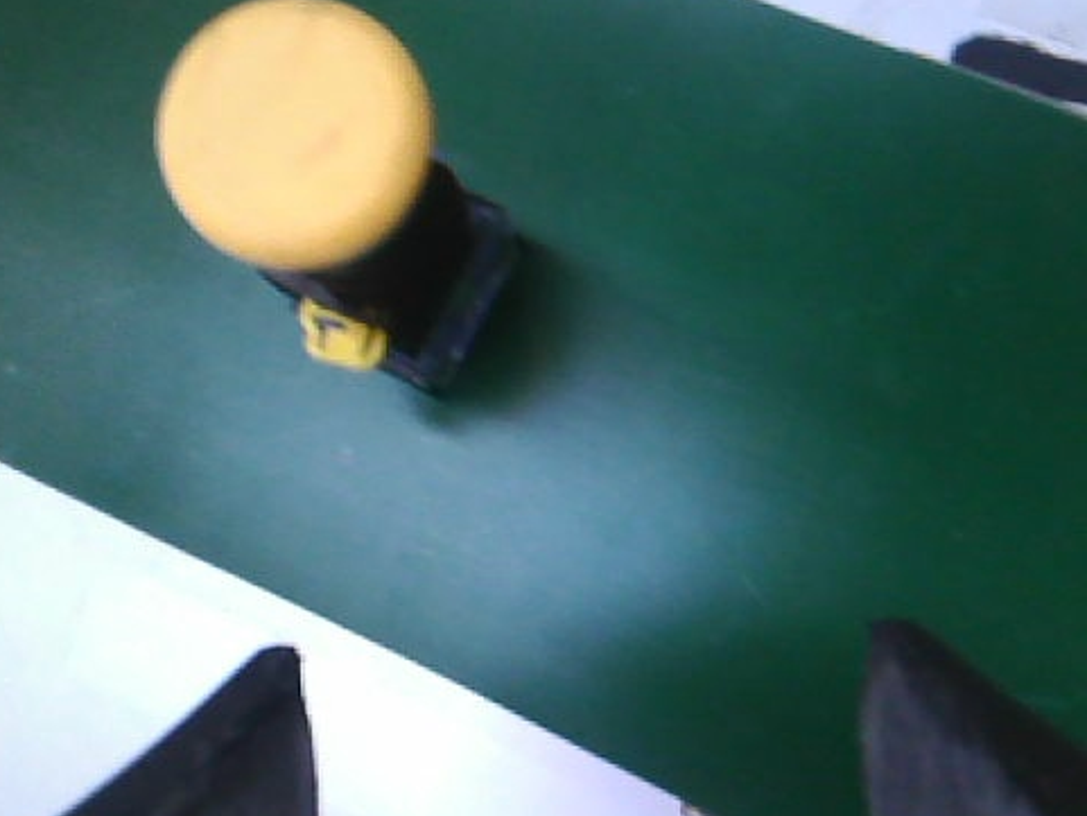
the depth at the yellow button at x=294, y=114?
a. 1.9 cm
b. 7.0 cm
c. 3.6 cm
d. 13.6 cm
d.

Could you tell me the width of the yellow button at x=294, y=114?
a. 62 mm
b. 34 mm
b.

